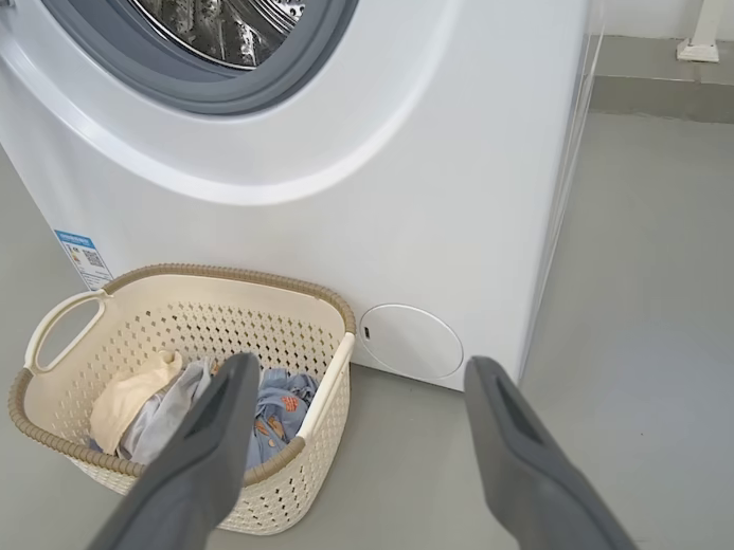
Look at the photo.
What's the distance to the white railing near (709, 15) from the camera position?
36.6in

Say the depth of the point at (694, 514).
17.2in

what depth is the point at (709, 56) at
37.7in

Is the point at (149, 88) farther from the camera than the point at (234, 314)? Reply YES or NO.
NO

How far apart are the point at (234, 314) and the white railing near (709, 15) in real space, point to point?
38.1in

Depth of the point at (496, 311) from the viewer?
17.3in

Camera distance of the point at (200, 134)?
18.2in

